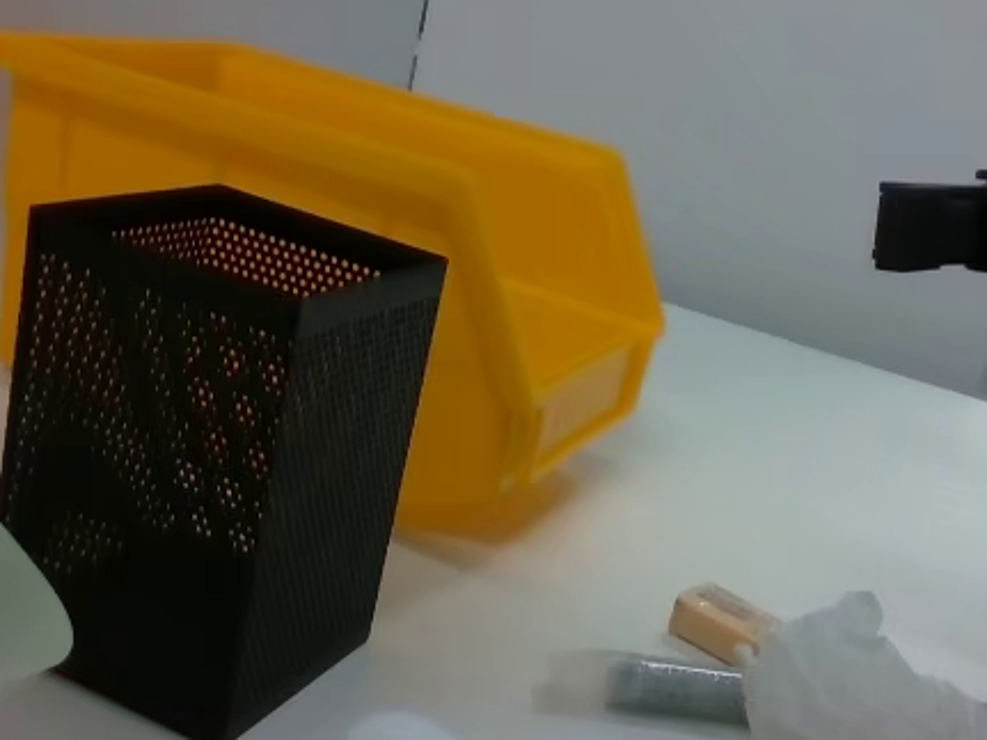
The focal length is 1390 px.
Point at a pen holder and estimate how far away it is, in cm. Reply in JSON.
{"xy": [223, 452], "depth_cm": 30.2}
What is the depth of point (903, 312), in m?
0.88
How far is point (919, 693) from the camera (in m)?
0.32
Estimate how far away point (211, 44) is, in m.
0.58
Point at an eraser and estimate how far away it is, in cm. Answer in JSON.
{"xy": [724, 622], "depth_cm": 40.9}
